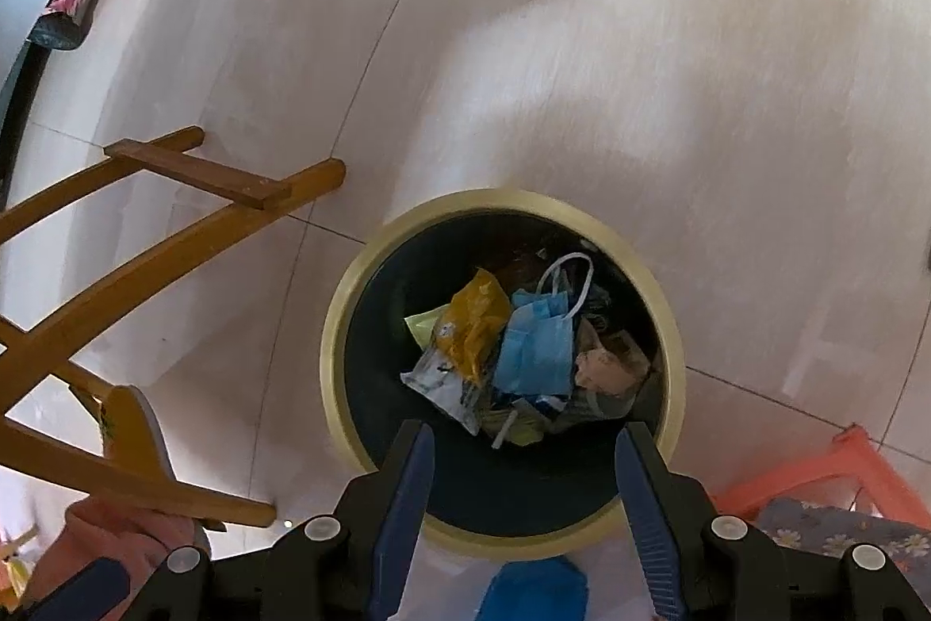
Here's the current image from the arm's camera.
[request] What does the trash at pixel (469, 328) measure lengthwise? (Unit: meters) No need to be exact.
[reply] 0.08 meters
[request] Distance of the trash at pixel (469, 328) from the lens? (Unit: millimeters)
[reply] 379 millimeters
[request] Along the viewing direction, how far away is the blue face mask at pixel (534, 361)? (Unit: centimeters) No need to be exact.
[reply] 37 centimeters
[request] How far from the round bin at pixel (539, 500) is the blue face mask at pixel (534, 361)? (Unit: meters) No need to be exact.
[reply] 0.11 meters
